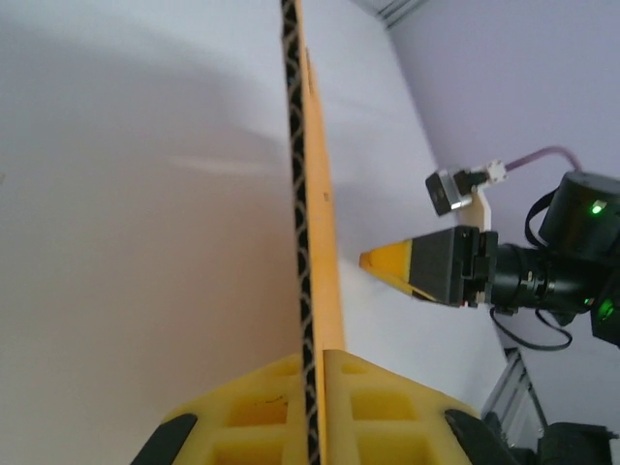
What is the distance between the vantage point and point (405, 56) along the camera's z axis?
2.539ft

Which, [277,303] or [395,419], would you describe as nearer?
[395,419]

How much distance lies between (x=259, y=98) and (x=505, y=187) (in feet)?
1.66

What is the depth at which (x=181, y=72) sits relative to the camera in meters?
0.33

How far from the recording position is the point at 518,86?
65.6 cm

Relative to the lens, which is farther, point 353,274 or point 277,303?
point 353,274

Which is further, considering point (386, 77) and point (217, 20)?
point (386, 77)

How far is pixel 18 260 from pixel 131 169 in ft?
0.30

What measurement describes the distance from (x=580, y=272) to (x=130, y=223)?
0.34m

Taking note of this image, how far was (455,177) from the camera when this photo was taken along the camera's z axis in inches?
12.41

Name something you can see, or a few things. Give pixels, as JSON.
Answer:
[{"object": "paper box", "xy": [317, 243]}]

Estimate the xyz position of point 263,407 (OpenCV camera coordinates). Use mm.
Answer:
(-8, 33, 72)

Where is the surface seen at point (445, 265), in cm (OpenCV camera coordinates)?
(10.8, 2.6, 29.6)

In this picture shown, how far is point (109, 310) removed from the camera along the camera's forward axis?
0.734 ft

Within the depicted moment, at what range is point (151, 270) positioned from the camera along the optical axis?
9.89 inches

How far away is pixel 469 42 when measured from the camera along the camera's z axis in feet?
2.29

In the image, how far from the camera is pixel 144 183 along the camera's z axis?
0.874ft

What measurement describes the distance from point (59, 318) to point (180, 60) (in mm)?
234
